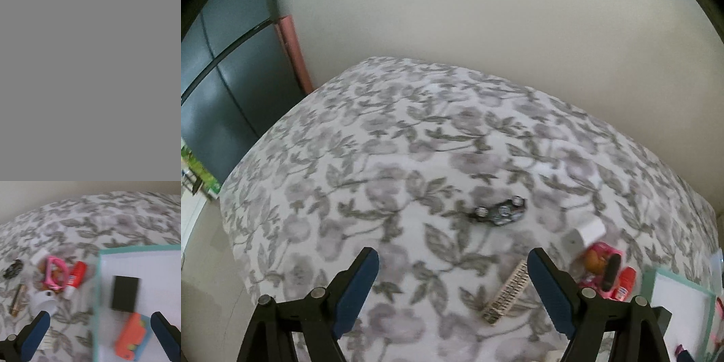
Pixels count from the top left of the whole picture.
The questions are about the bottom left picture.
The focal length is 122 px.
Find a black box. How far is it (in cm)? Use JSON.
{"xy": [125, 293], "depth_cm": 17.4}
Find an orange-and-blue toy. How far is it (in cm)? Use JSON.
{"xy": [131, 338], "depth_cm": 14.8}
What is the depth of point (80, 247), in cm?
27.2
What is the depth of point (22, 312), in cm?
22.9
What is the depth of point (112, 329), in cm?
18.0
